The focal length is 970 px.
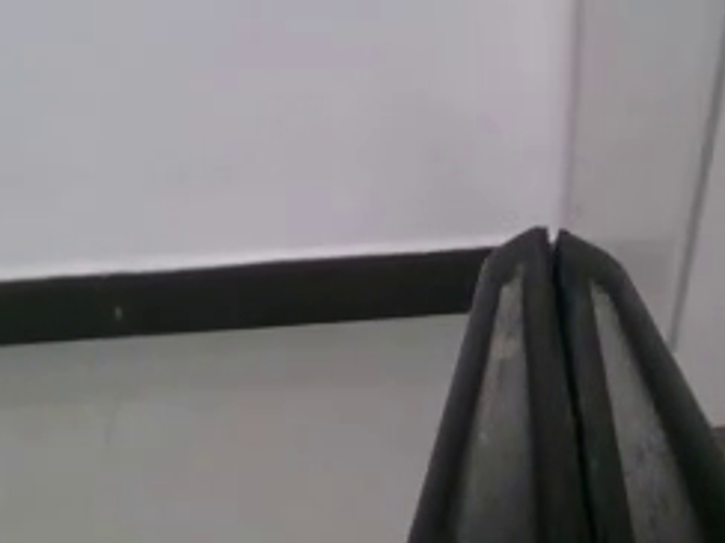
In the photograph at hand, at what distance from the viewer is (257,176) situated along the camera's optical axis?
0.72 meters

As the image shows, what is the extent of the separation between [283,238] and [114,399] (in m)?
0.18

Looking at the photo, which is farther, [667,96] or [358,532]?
[358,532]

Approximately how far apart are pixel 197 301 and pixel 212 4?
0.24 metres

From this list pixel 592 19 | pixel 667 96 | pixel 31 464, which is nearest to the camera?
pixel 667 96

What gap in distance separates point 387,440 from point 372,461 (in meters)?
0.02

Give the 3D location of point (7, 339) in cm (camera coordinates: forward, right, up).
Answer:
(79.6, -28.0, -5.5)

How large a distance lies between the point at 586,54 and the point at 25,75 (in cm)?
37.2

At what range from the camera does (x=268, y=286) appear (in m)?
0.78

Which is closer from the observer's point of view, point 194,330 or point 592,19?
point 592,19

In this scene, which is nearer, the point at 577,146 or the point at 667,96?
the point at 667,96

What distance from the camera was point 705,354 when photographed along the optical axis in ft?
1.68

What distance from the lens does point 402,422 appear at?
0.73 m

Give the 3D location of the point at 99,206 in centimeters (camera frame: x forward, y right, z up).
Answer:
(73.5, -19.2, 4.7)

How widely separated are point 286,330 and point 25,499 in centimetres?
23.1

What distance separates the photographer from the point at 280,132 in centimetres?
70.0

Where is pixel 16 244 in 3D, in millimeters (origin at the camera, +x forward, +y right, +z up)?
(755, -258, 19)

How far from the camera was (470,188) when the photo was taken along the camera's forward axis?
73.4 centimetres

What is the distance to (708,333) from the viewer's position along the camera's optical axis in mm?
502

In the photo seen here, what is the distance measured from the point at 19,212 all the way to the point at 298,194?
8.00 inches

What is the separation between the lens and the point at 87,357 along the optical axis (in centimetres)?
79.7

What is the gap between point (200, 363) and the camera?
786 mm

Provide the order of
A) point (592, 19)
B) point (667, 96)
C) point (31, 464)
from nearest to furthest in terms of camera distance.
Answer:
point (667, 96), point (592, 19), point (31, 464)
